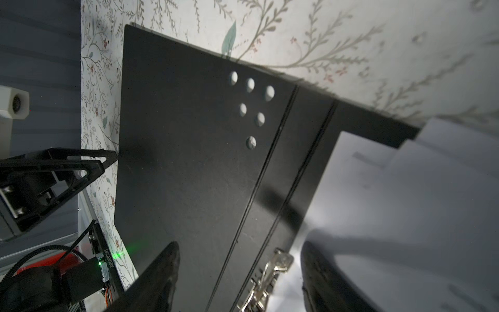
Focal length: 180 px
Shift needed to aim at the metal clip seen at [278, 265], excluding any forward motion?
2.4 centimeters to the right; 1.8 centimeters down.
